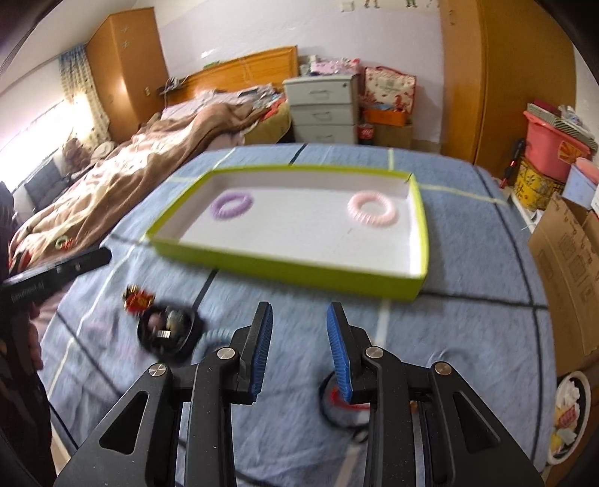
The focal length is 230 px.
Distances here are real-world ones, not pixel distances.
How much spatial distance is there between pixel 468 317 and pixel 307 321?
0.419ft

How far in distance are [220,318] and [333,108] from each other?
1298mm

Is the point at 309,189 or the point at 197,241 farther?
the point at 309,189

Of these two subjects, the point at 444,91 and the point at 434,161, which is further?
the point at 444,91

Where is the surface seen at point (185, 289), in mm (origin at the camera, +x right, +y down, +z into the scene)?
(-107, 36, 200)

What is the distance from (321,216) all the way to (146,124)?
2.292 m

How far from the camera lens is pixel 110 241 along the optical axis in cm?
27.7

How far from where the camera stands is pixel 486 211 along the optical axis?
21.2 centimetres

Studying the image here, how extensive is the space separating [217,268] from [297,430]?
0.505ft

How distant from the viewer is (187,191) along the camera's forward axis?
0.900 ft

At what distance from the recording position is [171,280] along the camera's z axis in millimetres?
210

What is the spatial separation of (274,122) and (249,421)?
4.277 ft

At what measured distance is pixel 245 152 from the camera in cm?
41.3

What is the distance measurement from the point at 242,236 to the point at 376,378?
19.9 centimetres

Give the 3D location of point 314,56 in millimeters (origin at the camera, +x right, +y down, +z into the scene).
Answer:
(121, -1403, 1207)

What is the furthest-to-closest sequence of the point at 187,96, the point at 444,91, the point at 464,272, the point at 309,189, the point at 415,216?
the point at 187,96, the point at 444,91, the point at 309,189, the point at 415,216, the point at 464,272

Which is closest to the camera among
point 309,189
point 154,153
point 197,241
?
point 197,241

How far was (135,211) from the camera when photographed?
331mm

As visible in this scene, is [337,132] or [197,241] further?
[337,132]

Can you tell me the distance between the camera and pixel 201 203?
0.979 ft

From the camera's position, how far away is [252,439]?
107 millimetres

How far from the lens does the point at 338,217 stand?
23.7 cm

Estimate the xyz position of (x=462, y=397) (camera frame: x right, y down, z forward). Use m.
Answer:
(0.053, 0.047, 0.049)
